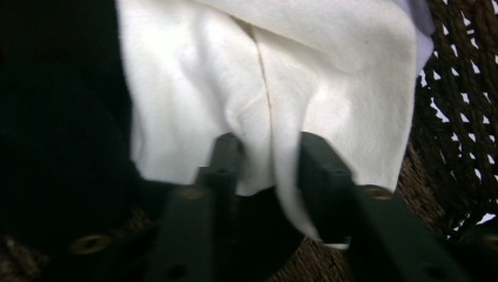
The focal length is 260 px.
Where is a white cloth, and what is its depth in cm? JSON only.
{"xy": [264, 69], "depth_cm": 10.1}
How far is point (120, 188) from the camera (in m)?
0.127
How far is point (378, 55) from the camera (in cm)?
10.4
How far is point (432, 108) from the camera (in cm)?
16.1
